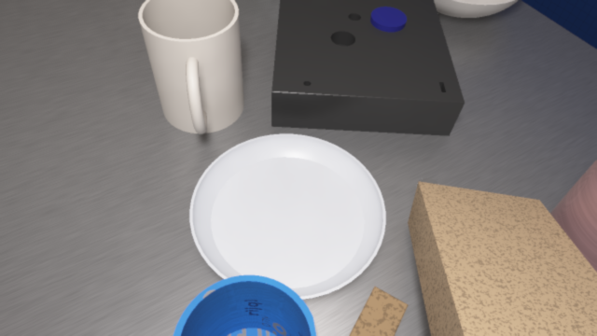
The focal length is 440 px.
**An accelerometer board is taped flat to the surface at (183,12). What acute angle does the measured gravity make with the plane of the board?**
About 0°

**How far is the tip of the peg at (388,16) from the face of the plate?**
About 0.6cm

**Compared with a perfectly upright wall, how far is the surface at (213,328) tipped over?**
About 7°

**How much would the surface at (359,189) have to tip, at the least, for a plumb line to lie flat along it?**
About 51°

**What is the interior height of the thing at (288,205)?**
About 1.5cm

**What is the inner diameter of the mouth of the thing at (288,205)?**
About 15.3cm

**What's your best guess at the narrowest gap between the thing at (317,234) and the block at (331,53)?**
About 2.7cm

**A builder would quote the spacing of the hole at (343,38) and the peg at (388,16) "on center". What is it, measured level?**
About 6.1cm

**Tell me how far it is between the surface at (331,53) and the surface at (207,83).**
About 13.3cm

